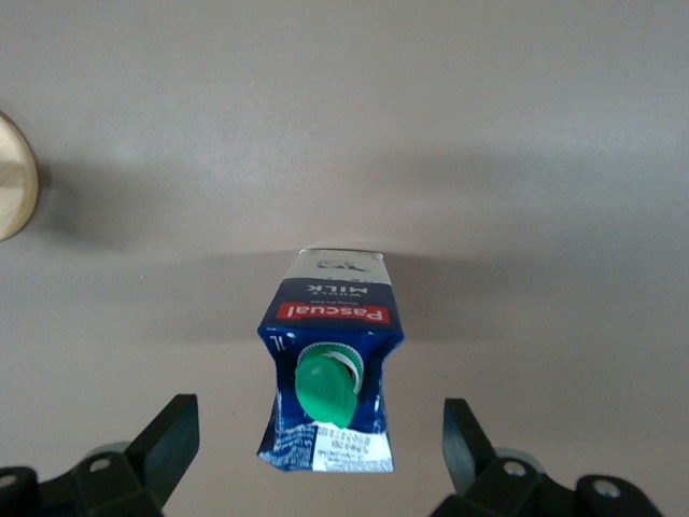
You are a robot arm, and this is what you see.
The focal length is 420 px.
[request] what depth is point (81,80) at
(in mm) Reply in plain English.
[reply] Somewhere near 348 mm.
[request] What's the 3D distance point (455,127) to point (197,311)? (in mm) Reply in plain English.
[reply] I'd say 289 mm.
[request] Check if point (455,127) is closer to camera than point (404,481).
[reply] Yes
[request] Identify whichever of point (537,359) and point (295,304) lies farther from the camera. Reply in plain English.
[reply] That would be point (537,359).
